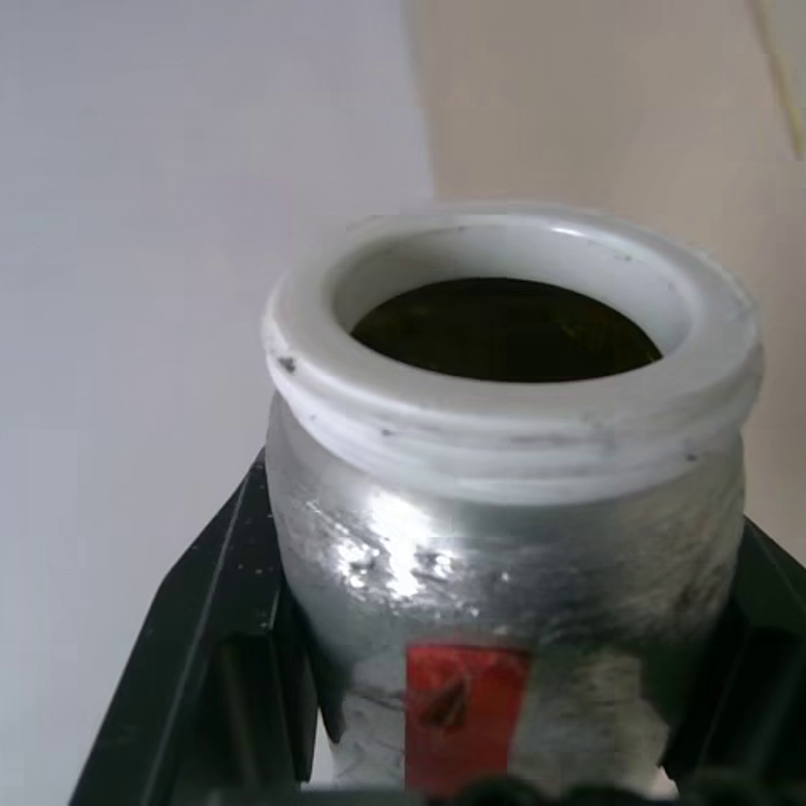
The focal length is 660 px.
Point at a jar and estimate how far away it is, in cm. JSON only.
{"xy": [521, 546], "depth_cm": 5.2}
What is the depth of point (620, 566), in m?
0.054
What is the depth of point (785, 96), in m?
0.225
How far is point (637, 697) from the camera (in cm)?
6.1
